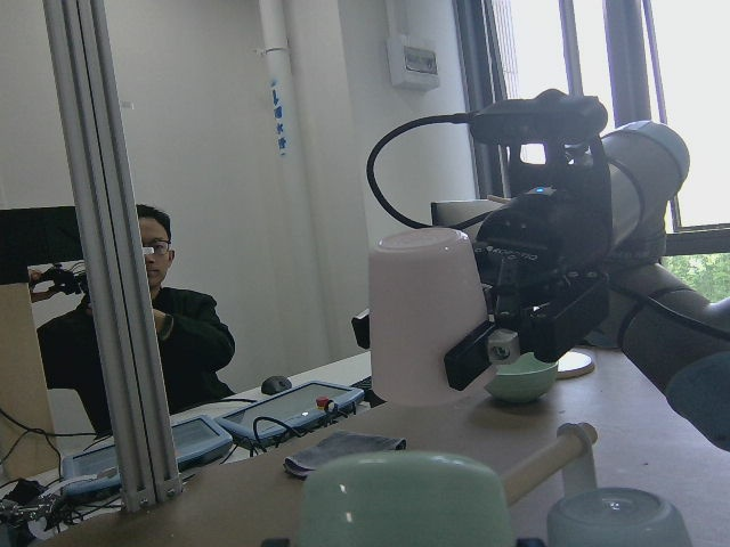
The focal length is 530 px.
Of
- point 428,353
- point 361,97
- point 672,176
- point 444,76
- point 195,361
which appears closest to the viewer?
point 428,353

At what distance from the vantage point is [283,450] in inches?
30.20

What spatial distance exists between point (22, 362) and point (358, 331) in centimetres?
102.4

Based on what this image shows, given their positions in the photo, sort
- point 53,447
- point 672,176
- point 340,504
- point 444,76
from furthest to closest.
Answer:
point 444,76, point 53,447, point 672,176, point 340,504

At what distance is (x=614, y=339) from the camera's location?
0.423 meters

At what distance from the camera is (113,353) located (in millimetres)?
621

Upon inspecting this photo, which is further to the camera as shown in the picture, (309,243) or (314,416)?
(309,243)

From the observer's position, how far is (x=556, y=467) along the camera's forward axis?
269mm

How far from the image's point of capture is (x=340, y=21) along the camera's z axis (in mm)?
2466

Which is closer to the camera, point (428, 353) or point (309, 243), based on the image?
point (428, 353)

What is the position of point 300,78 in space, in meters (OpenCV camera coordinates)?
(-0.328, -1.003, 2.676)

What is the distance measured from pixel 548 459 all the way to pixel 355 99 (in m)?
2.440

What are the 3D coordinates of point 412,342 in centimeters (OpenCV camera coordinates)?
(2.5, 3.5, 28.3)

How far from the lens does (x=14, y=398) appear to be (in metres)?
1.060

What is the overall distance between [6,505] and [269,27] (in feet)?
8.033

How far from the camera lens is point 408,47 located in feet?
9.010

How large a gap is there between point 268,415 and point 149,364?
22.38 inches

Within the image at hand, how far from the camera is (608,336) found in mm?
431

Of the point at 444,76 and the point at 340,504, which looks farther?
the point at 444,76

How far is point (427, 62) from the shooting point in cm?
284.1

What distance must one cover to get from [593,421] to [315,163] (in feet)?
7.150

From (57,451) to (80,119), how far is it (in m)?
0.744

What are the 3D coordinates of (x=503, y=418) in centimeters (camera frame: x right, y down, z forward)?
(20.5, 21.2, 78.9)
